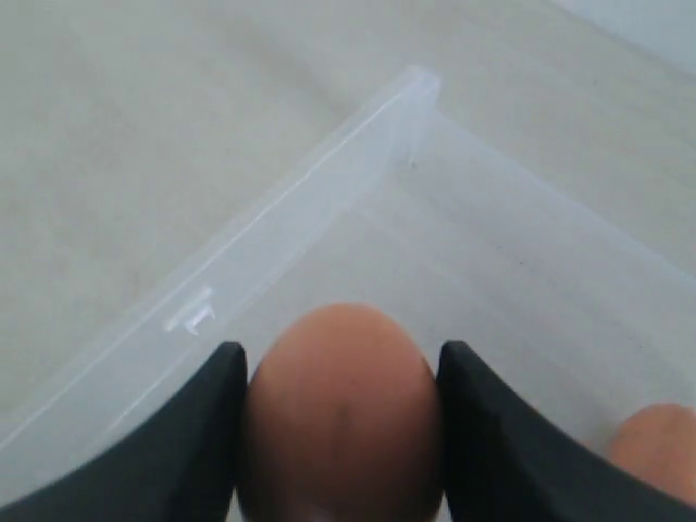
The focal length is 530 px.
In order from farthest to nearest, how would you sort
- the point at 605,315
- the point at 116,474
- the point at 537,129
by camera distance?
the point at 537,129 > the point at 605,315 > the point at 116,474

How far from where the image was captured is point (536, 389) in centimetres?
27.6

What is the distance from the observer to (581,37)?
401 millimetres

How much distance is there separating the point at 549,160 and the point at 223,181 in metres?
0.209

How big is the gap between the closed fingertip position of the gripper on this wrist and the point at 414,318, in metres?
0.179

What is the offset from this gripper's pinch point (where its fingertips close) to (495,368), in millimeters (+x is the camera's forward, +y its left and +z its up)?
(162, -79, -37)

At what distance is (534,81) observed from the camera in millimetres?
381

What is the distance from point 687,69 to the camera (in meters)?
0.385

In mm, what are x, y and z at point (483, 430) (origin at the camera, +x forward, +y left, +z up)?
(89, -23, -32)

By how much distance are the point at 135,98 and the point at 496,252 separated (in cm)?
26.1

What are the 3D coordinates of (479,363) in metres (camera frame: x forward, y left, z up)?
(0.107, -0.026, -0.025)

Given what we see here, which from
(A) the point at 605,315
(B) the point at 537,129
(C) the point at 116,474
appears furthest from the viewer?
(B) the point at 537,129

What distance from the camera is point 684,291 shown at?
1.002ft

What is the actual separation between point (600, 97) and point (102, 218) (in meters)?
0.337

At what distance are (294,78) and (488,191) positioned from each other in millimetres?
158

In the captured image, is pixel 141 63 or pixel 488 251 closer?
pixel 488 251

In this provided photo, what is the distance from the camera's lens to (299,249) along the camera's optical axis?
313 millimetres

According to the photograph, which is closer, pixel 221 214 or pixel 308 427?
pixel 308 427

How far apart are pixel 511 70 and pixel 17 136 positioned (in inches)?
13.32

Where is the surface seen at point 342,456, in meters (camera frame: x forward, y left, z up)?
(0.087, 0.001, -0.036)

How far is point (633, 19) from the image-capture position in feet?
1.275

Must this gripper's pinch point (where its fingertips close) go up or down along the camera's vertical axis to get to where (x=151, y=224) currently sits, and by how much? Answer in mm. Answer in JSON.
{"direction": "up", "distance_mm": 39}

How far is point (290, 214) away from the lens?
0.932ft

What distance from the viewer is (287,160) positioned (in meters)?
0.345

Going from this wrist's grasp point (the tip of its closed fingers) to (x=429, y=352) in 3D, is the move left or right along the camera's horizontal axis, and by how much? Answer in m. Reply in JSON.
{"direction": "right", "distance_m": 0.044}

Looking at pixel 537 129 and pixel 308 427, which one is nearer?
pixel 308 427

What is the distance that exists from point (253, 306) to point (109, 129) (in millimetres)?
163
